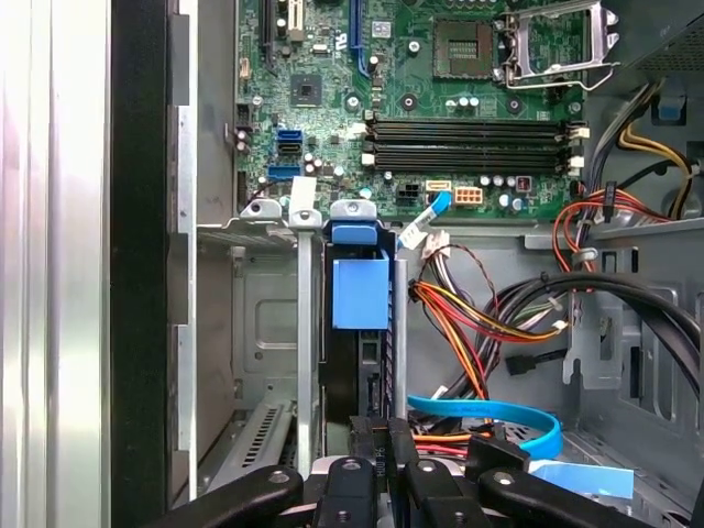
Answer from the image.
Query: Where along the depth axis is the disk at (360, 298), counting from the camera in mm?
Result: 167 millimeters.
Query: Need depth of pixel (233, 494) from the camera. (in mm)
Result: 97 millimeters.
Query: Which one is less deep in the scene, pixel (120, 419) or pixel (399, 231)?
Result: Pixel (120, 419).
